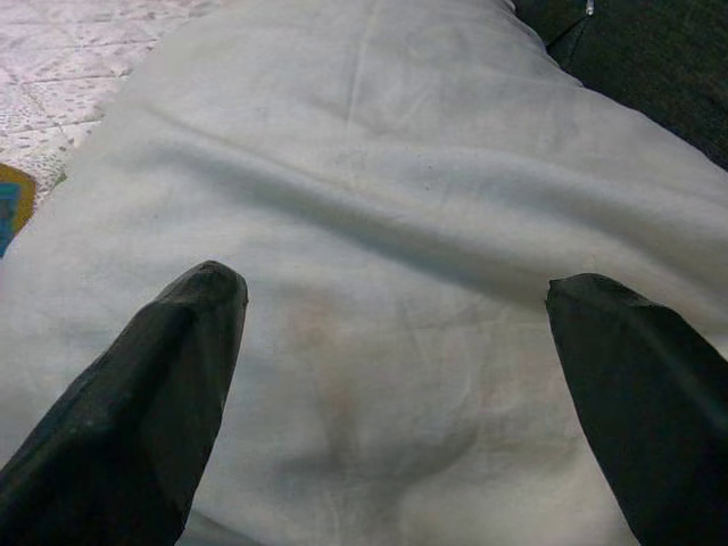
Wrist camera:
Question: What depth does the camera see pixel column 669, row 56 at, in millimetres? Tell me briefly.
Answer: It's 249 mm away.

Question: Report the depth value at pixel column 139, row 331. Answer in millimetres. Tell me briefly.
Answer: Roughly 68 mm from the viewpoint.

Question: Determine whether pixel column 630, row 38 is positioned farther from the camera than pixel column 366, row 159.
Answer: yes

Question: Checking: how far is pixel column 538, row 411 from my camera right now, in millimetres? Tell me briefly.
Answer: The depth is 135 mm.

